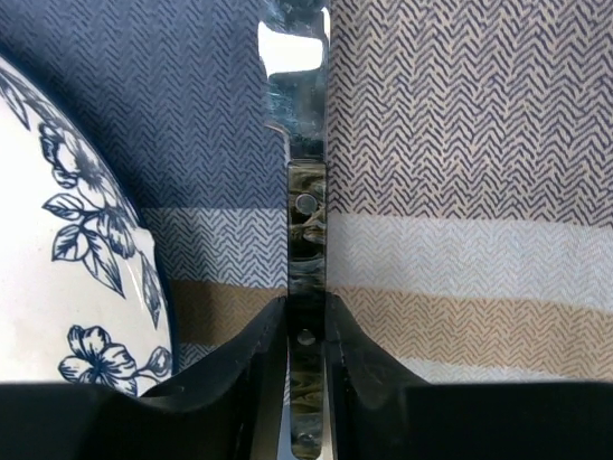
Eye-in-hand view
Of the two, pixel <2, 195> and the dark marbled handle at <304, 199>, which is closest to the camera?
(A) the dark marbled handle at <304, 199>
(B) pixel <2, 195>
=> A
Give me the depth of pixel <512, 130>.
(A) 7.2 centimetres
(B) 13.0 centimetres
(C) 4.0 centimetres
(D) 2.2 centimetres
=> B
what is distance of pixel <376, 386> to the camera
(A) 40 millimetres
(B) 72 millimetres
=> B
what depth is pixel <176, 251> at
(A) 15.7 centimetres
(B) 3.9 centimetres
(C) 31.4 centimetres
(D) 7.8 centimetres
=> A
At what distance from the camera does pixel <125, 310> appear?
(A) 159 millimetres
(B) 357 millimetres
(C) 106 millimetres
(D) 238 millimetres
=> A
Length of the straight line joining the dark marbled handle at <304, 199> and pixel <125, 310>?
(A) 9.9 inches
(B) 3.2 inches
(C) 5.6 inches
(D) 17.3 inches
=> B
